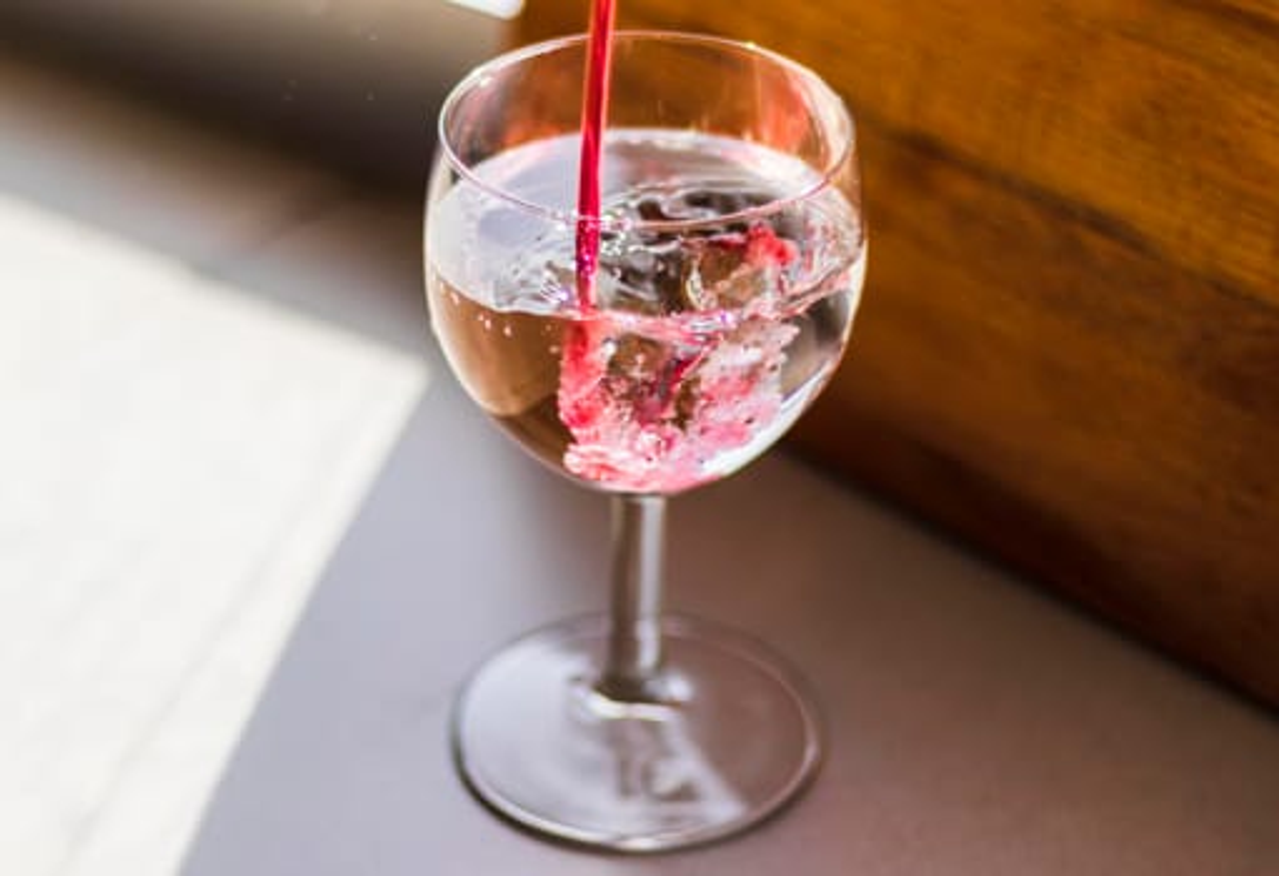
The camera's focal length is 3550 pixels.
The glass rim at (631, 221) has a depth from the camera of 55.6cm.
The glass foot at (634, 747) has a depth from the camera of 62.9cm.
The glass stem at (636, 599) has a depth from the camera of 62.9cm.
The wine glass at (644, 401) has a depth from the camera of 56.6cm.
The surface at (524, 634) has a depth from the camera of 65.0cm.
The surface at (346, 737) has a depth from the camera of 62.1cm.
